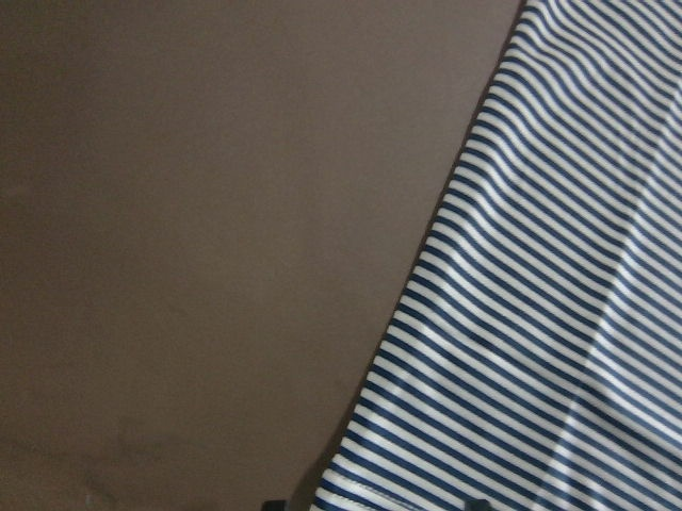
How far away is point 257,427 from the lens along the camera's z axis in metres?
0.175

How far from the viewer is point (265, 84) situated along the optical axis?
0.181 m

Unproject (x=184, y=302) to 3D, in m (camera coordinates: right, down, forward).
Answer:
(-0.054, 0.015, 0.171)

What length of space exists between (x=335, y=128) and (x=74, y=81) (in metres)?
0.091

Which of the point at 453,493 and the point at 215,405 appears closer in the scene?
the point at 215,405

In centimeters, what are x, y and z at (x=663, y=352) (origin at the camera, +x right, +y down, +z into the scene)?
(15.0, 4.4, 23.0)

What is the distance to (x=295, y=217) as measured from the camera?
18.2 centimetres

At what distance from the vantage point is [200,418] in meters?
0.171

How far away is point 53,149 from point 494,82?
0.550ft

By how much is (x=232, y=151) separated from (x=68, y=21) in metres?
0.068

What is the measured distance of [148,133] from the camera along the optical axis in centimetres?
17.1

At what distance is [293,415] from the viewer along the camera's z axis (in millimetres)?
179

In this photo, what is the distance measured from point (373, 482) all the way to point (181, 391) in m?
0.078

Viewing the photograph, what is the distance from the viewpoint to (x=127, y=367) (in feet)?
0.546

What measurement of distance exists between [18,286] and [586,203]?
22.6 centimetres

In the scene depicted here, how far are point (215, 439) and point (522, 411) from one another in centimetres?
12.4

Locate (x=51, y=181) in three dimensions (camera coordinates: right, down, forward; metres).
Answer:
(-0.096, -0.025, 0.163)

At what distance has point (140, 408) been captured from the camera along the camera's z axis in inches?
6.56

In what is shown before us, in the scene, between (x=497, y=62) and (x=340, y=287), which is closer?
(x=340, y=287)

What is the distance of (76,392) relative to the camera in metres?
0.162

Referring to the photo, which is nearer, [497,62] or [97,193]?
[97,193]
